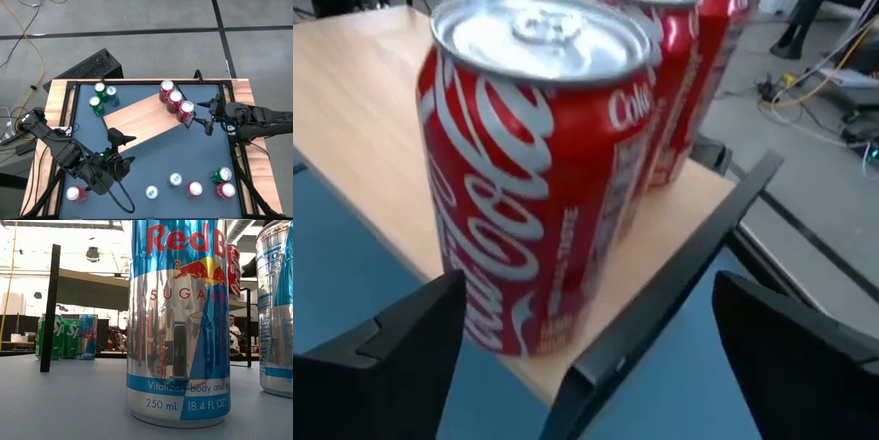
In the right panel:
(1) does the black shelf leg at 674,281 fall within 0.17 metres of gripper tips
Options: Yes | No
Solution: Yes
